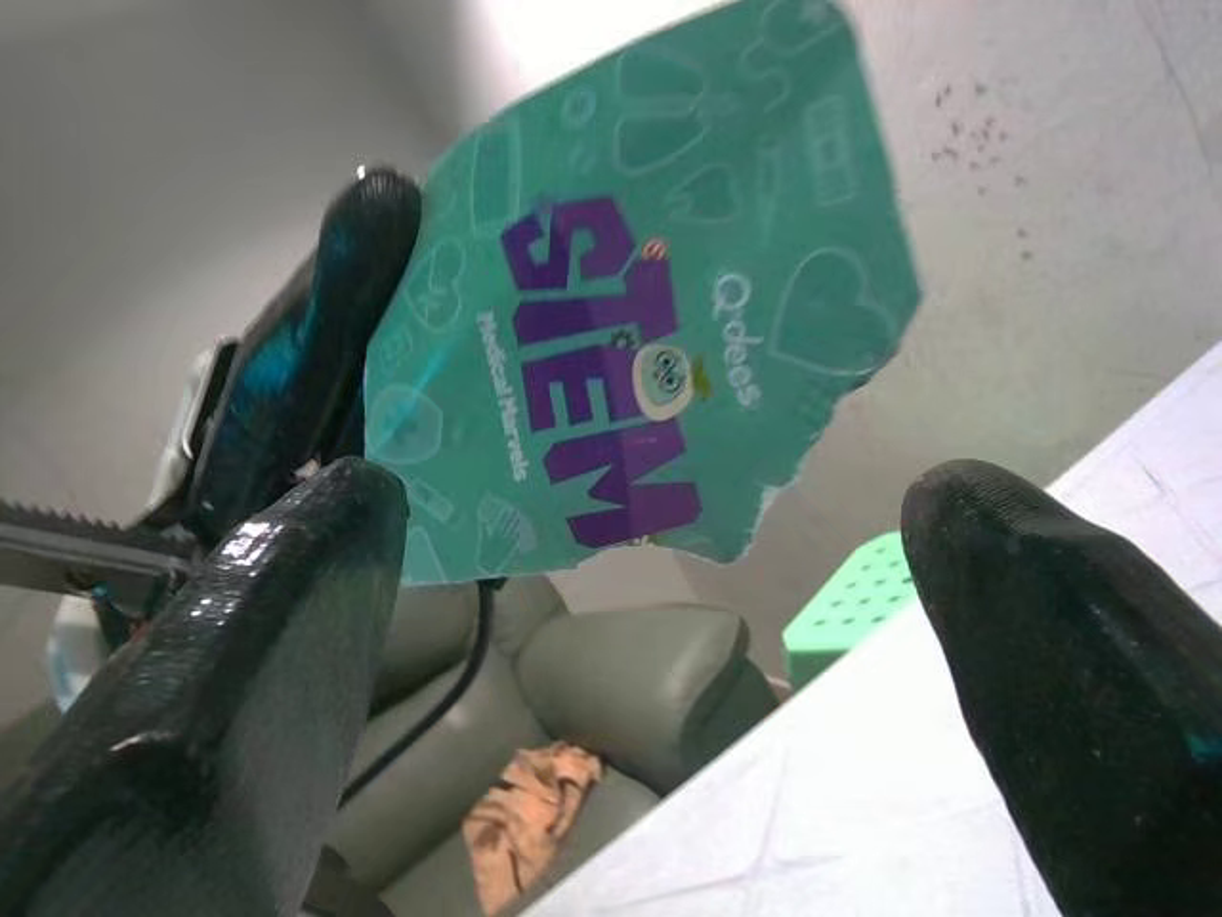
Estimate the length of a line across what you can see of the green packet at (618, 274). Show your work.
Actual size ≈ 7.2 cm
Opposite edges: (569, 77), (687, 550)
Size in pixels = √((687 − 569)² + (550 − 77)²) = 487 px
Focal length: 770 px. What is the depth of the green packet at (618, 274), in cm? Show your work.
Depth = focal length × actual size ÷ size in pixels = 770 × 7.2 ÷ 487 = 11.4 cm
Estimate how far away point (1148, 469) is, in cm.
51.9
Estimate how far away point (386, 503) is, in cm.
9.2
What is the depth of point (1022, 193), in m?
0.788
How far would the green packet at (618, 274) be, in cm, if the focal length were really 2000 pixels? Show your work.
Depth = focal length × actual size ÷ size in pixels = 2000 × 7.2 ÷ 487 = 29.6 cm
